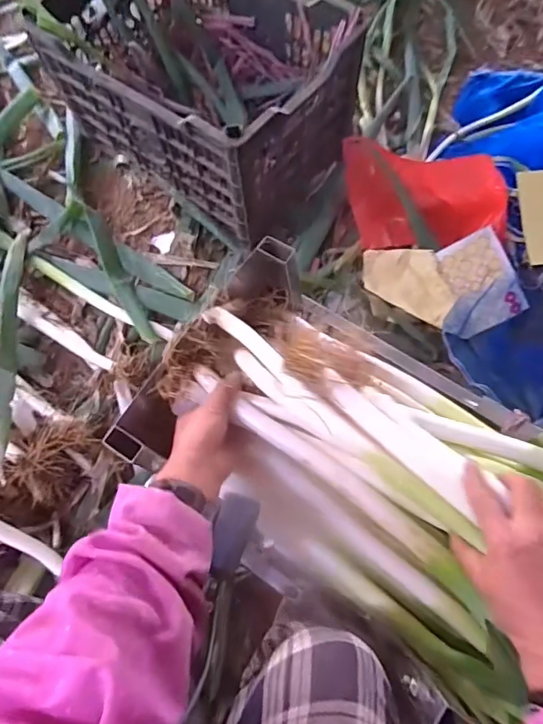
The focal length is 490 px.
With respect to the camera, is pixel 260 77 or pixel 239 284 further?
pixel 260 77

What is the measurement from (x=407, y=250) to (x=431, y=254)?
0.133 ft

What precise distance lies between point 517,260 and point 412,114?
368mm

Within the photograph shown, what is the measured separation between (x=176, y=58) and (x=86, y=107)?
195mm

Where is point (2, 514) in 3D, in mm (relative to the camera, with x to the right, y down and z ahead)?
(-376, 214, 695)

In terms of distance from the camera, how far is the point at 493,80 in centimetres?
100.0

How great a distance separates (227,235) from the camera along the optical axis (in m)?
0.907

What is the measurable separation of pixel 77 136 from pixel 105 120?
120 mm

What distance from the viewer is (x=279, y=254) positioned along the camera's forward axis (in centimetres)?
56.4

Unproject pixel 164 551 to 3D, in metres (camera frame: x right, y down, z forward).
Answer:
(-0.081, 0.144, 0.372)

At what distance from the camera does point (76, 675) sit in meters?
0.289

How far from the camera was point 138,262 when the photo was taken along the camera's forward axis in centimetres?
91.2

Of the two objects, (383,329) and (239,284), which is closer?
(239,284)

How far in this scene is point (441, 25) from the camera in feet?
3.503

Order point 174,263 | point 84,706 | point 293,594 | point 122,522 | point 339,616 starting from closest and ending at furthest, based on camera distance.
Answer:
point 84,706, point 122,522, point 293,594, point 339,616, point 174,263

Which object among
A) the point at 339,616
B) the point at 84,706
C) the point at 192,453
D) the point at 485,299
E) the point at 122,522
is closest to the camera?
the point at 84,706

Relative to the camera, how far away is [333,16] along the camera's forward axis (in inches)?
30.54

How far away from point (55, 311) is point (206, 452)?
580mm

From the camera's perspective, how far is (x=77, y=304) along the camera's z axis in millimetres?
898

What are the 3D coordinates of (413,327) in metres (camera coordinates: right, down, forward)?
(0.250, -0.059, 0.840)

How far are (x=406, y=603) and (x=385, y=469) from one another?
153 mm

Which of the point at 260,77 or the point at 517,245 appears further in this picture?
the point at 260,77

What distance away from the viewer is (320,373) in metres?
0.471
